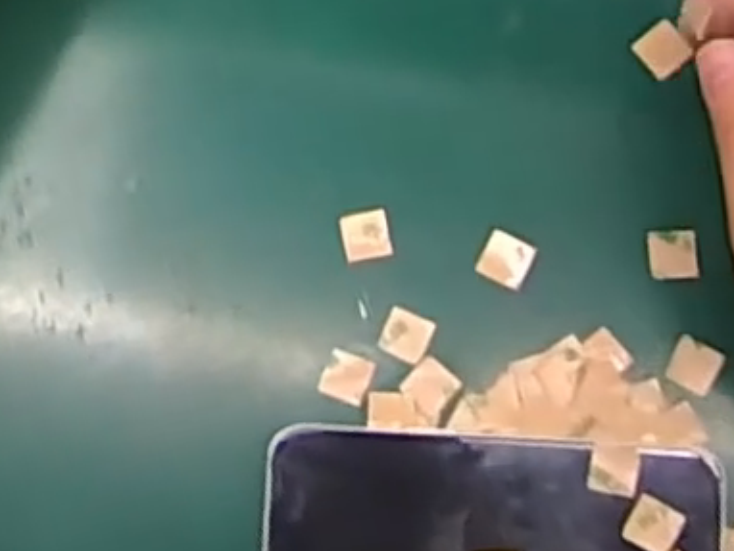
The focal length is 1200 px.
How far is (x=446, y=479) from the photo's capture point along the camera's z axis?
388 mm

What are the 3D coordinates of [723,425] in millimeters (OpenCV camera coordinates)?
(119, 50, 410)

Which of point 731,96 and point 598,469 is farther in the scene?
point 598,469

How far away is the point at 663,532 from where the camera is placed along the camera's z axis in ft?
1.273

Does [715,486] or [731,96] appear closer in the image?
[731,96]

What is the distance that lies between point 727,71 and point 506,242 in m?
0.091

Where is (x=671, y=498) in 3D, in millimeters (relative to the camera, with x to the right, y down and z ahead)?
(98, 72, 392)

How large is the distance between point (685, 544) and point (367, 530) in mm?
101

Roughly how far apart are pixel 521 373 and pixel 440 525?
0.057m

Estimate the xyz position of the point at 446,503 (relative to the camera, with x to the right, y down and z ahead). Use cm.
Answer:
(2.6, 7.4, 38.7)

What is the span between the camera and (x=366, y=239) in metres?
0.404

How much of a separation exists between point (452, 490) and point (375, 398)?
3.9 centimetres

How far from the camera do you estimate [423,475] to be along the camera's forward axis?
0.387 meters

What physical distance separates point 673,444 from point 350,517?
0.109 m

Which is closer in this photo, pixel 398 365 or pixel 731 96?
pixel 731 96

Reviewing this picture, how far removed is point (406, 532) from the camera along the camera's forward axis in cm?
38.6

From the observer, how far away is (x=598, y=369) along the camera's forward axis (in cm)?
40.1

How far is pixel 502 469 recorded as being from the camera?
1.279 feet

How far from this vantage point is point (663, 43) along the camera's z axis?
0.407 meters

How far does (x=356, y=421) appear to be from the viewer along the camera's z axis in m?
0.398

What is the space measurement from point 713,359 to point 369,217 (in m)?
0.123
